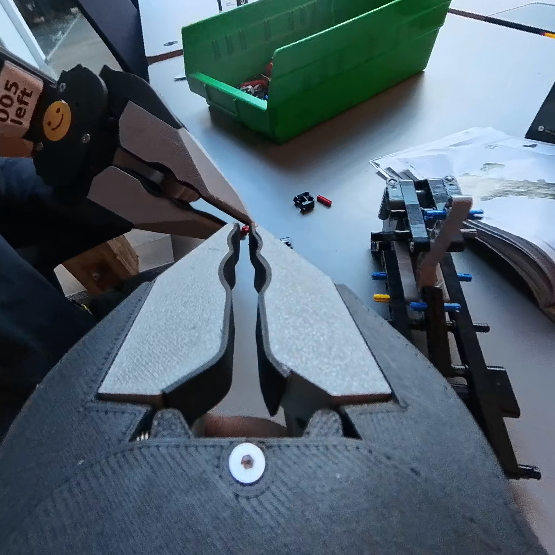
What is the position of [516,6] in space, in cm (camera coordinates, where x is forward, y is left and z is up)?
(54.9, -41.6, 48.1)

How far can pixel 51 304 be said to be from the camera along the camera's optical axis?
26.7cm

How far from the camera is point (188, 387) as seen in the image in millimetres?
66

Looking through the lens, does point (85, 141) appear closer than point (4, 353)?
Yes

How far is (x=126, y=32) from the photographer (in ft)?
3.311

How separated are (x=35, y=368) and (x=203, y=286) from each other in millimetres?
220

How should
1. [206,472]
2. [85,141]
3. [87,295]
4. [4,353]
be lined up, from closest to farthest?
[206,472]
[85,141]
[4,353]
[87,295]

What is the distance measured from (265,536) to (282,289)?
0.060 meters

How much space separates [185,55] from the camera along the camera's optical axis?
389 millimetres

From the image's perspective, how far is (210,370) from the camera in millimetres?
70

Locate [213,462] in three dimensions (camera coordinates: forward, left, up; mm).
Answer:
(52, 11, -30)

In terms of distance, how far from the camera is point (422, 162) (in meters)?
0.292

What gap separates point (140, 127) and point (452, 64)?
48.5 cm

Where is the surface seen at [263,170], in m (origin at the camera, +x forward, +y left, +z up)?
(0.333, 0.019, 0.123)

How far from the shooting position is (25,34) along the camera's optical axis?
3380 mm

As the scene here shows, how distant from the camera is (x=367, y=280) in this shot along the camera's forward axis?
234 millimetres

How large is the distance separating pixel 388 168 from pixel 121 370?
311 mm

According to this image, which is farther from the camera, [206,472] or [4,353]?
[4,353]

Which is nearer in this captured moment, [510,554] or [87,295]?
[510,554]

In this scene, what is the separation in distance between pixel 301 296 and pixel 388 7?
1.254ft

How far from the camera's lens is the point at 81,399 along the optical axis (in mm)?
61

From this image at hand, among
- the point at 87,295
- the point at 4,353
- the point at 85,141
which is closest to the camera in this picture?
the point at 85,141

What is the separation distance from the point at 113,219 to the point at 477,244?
0.844 feet
